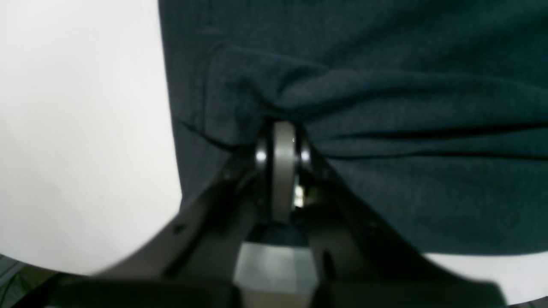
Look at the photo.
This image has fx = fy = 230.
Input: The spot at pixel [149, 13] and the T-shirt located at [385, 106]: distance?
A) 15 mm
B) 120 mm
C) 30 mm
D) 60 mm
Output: B
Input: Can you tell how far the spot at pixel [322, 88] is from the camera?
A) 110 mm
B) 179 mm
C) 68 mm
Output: A
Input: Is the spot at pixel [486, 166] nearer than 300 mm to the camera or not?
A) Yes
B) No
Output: A
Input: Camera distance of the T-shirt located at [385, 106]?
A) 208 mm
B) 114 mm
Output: B
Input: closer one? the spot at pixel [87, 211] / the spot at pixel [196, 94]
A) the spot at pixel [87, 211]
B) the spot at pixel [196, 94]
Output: B
